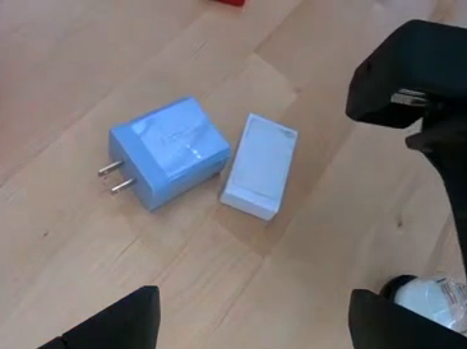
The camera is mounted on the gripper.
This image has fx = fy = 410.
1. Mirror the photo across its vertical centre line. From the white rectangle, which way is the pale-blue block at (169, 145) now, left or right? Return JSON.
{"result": "right"}
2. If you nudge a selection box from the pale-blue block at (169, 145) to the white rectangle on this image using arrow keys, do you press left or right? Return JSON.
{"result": "right"}
